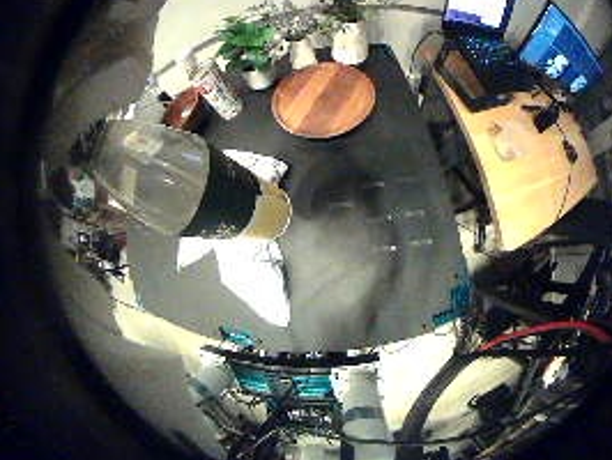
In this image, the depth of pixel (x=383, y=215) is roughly 32.7 cm.
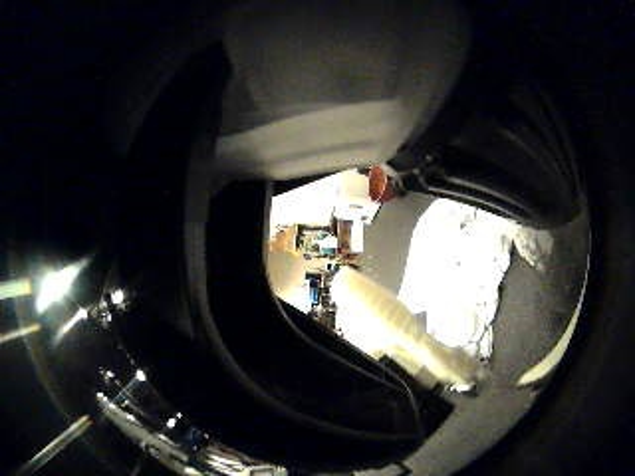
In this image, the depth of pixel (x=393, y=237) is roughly 48.7 cm.
